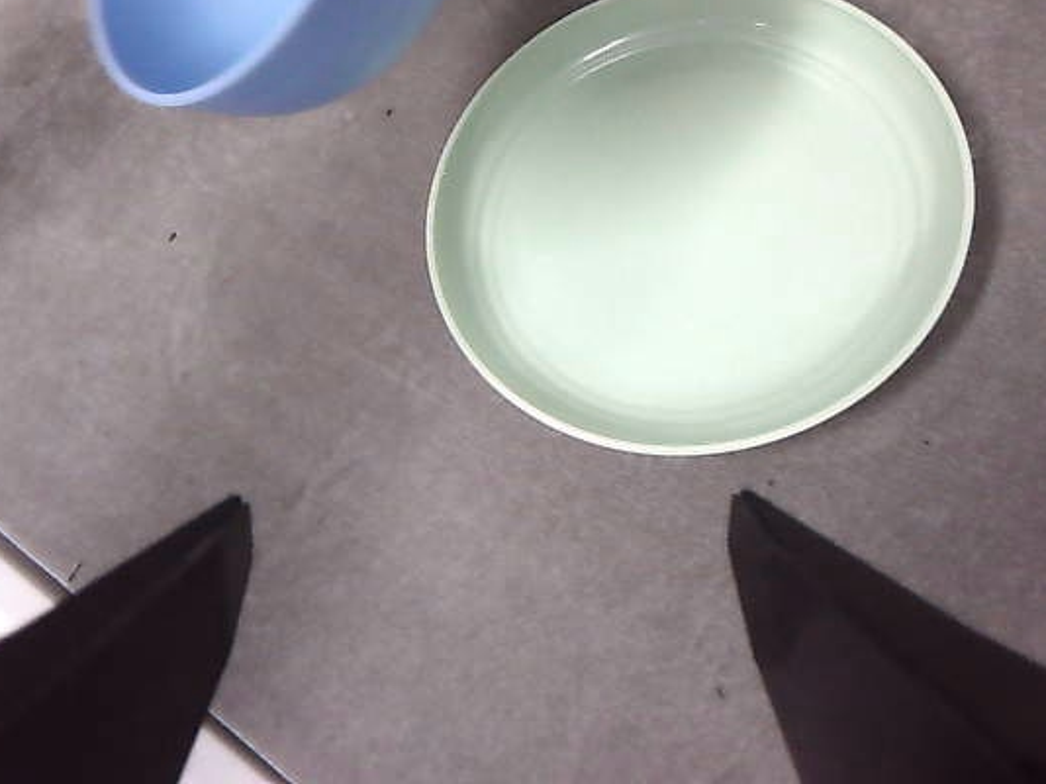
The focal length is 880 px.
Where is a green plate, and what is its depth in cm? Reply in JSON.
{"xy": [698, 220], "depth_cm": 35.3}
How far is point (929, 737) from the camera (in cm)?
7.6
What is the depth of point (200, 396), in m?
0.39
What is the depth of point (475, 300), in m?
0.36
